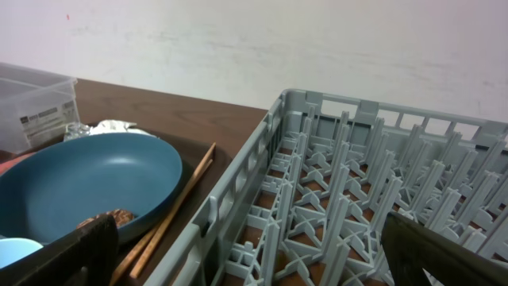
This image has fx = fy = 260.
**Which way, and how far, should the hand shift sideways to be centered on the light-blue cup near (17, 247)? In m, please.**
Best guess: 0.165 m to the left.

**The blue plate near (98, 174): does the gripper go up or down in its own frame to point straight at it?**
The gripper should go down.

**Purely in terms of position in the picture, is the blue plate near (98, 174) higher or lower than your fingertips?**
In the picture, the blue plate near (98, 174) appears higher than the fingertips.

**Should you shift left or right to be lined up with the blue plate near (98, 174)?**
Left, I think.

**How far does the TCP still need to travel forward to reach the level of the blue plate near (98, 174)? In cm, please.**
Looks like 24.1 cm.

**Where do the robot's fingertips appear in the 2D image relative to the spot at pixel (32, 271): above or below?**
The robot's fingertips appear above the spot at pixel (32, 271) in the 2D image.

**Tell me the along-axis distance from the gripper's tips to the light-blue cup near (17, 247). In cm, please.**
Around 6.0 cm to go.

